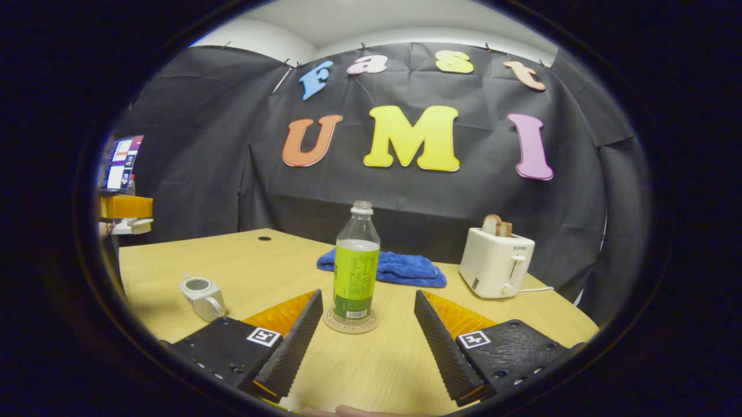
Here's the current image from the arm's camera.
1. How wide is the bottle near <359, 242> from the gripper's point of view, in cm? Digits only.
5.5
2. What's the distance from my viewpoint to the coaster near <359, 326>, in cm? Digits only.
23.2
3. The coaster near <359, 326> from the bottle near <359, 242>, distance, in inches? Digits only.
6.1
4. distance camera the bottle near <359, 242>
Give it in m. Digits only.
0.222
